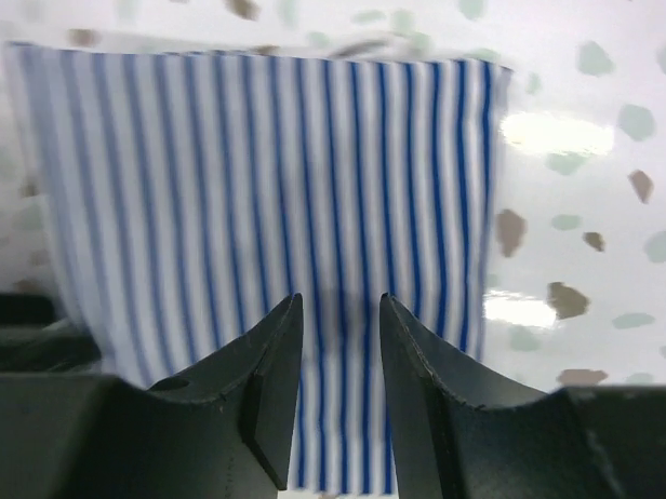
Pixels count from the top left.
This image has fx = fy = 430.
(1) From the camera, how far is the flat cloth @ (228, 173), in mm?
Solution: 179
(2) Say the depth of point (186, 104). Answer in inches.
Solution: 6.8
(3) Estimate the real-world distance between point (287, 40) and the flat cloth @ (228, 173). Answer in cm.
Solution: 6.0
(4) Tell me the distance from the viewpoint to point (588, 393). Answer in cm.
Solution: 3.2
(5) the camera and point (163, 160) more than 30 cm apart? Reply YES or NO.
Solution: NO.
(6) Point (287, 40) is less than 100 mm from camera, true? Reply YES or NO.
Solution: NO.
